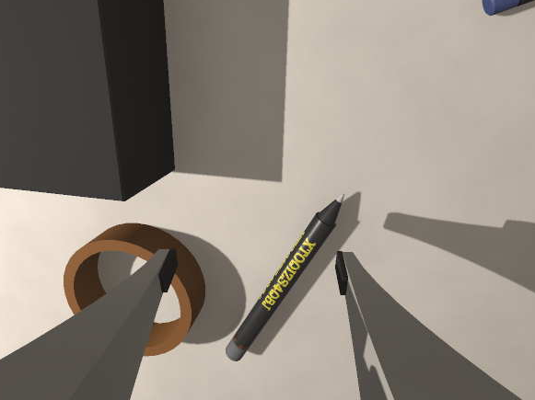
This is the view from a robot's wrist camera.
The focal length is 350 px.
> Along the gripper's pointing direction, would the box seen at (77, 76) lie beyond a 2.6 centimetres advance?
Yes
> In 3D, how far are the fingertips from the roll of tape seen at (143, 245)? Reply in plain English.
It measures 9.8 centimetres.
> Find: distance between gripper tips and the marker seen at (284, 279). Reply in plain English.
Distance is 7.1 centimetres.
> Lining up with the box — what's the left/right and up/down move for the gripper? Reply in plain English.
7.7 centimetres left and 6.9 centimetres up to line up with the box.
